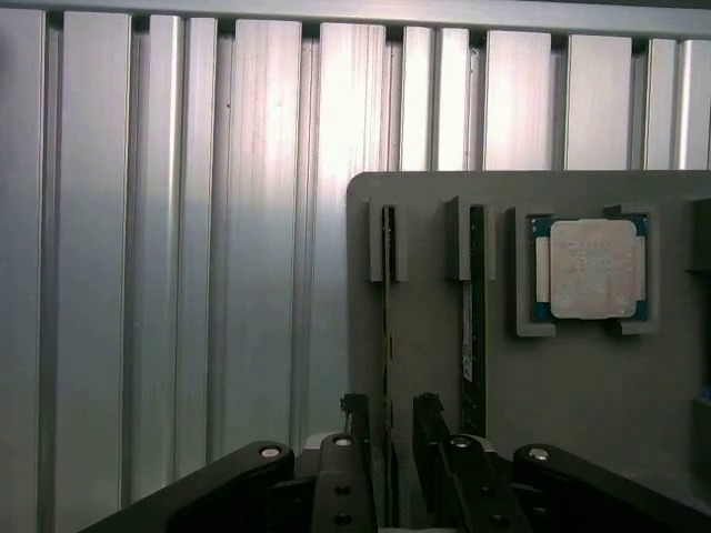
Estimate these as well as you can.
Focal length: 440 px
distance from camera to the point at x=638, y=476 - 0.202 m
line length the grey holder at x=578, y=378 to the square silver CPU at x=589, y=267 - 0.053 m
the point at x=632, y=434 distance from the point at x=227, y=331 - 0.196 m
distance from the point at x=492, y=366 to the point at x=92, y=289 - 0.189 m
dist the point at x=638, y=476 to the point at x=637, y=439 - 0.018 m
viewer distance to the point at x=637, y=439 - 0.203 m
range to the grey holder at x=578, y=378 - 0.201 m
